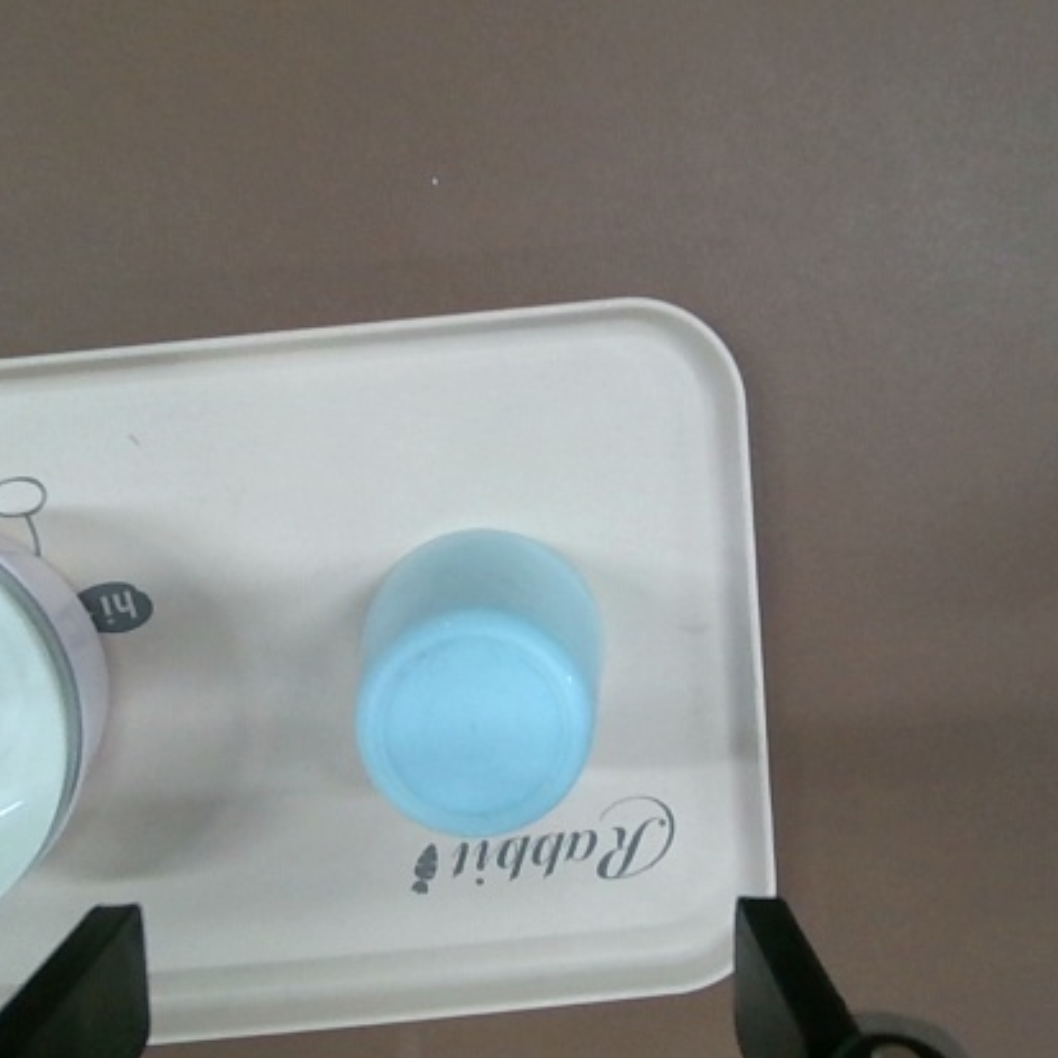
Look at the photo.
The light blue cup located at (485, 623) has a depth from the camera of 0.23 meters.
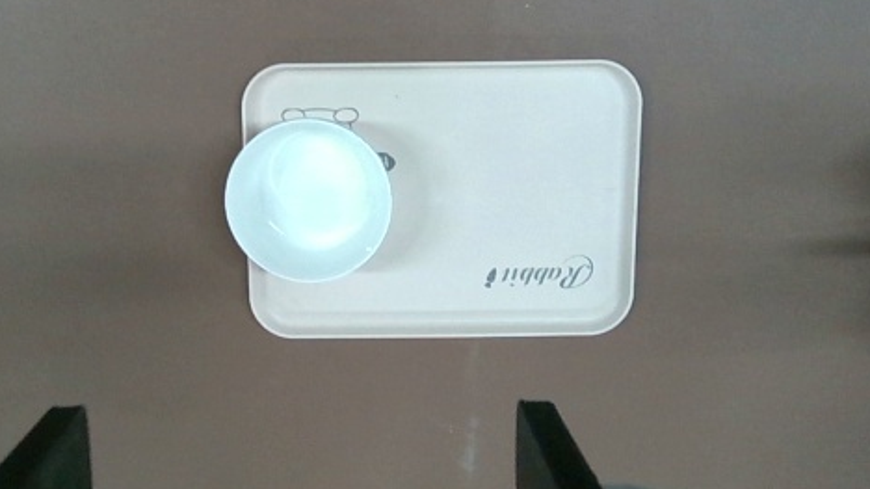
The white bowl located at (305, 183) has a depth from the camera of 0.56 meters.
